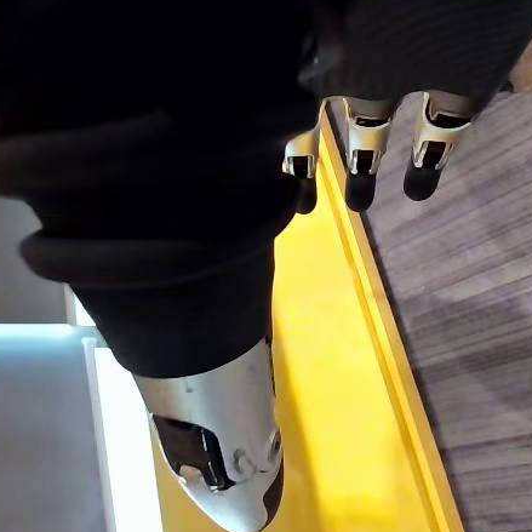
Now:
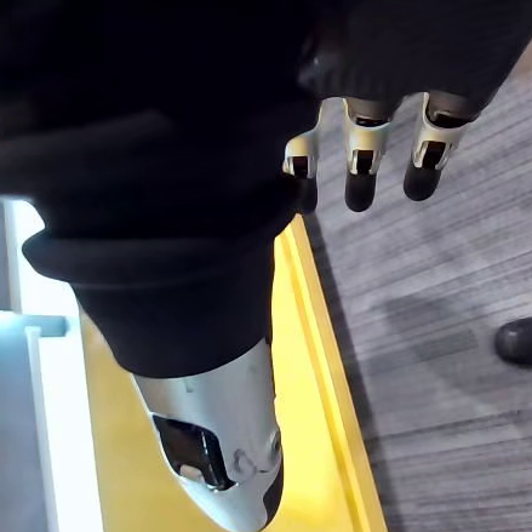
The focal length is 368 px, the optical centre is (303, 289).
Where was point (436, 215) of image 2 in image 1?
[502, 208]
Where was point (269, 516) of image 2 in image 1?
on the gripper
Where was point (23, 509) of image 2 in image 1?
[82, 516]
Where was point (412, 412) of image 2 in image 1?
[483, 422]
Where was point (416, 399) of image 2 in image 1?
[487, 407]
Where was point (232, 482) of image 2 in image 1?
on the gripper
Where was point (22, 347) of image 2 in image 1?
[79, 357]
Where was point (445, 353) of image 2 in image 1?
[519, 357]
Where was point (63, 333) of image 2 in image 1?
hidden
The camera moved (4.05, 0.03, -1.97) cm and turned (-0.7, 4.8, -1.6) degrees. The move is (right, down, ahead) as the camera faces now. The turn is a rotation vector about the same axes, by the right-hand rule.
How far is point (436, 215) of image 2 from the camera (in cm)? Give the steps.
Match in image 1: (502, 208)
Lens distortion: small
Without the rotation = (502, 208) rotated by (0.7, -4.8, 1.6) degrees = (466, 212)
Parallax in x = 466 − 436 = 30 px
Pixels from centre = 466 − 303 = 163 px
Depth = (focal length × move right − pixels from centre × move ahead) ÷ parallax = (368 × 4.05 − 163 × (-1.97)) ÷ 30 = (1490.4 − (-321.11)) ÷ 30 = 1811.51 ÷ 30 = 60.4 cm
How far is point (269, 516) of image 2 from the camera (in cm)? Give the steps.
Match in image 1: it moves with the camera, so can't triangulate
Depth by eye ≈ 8.3 cm
